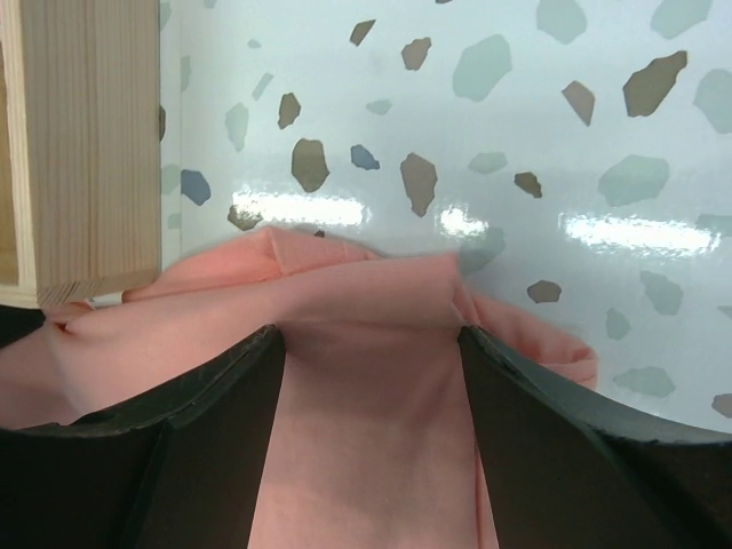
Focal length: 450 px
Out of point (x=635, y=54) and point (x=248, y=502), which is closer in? point (x=248, y=502)
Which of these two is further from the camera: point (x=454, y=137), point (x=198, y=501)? point (x=454, y=137)
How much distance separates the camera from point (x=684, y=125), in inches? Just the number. 5.1
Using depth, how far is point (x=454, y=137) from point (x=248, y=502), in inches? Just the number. 4.8
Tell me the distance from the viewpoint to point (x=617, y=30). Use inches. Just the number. 5.2
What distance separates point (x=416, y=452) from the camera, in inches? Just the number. 6.0
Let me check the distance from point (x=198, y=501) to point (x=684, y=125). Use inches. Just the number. 6.2
